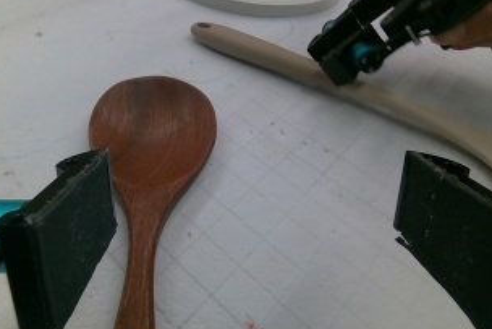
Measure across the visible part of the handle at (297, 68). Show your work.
Actual span ≈ 22.2 cm
Endpoints: (194, 27), (482, 142)
Span in pixels = sqrt((482 - 194)^2 + (142 - 27)^2) = 310 px
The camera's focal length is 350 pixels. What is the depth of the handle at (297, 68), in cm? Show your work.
Distance = focal length * actual span / span in pixels = 350 * 22.2 / 310 = 25.1 cm
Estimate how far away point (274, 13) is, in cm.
33.0
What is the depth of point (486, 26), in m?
0.22
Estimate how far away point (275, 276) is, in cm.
16.6
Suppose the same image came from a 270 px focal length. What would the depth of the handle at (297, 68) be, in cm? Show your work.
Distance = focal length * actual span / span in pixels = 270 * 22.2 / 310 = 19.3 cm
